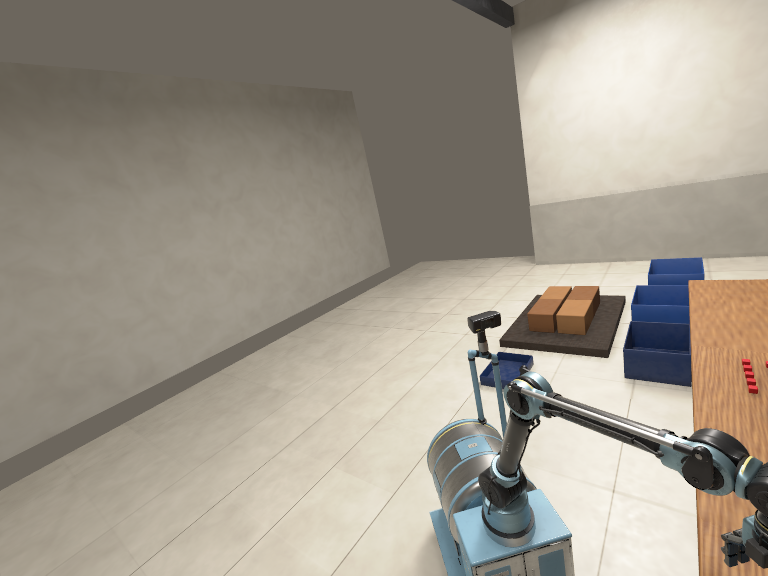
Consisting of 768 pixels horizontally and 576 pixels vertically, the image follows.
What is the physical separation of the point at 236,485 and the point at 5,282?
12.054 feet

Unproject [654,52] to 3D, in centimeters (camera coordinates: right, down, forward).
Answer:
(364.3, -317.2, 490.5)

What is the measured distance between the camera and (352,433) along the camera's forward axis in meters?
3.194

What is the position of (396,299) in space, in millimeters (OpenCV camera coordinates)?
(228, 209, 6630)

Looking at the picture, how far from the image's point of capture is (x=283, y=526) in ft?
7.920

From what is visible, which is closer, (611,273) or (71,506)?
(71,506)

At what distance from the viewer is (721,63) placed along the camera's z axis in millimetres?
4577

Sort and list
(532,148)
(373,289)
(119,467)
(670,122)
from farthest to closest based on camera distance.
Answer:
(373,289)
(532,148)
(670,122)
(119,467)

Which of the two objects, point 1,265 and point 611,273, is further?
point 611,273

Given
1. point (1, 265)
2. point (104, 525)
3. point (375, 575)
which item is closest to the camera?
point (375, 575)

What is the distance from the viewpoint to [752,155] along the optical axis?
15.373 ft

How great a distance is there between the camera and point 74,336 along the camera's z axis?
4.542 m

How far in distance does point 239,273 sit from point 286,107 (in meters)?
3.348

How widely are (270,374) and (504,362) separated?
2907 millimetres

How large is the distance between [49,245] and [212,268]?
1966mm

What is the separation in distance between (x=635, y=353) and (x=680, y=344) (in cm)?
65.9

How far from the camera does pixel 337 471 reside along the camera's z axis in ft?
9.156

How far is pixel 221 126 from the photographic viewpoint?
599.0cm

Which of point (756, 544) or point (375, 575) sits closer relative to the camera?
point (756, 544)

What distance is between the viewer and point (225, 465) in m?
3.153

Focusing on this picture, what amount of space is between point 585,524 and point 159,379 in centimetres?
545.8

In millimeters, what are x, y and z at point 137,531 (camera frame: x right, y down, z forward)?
(-1794, 1772, 2650)

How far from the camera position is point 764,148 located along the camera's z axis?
460.3cm
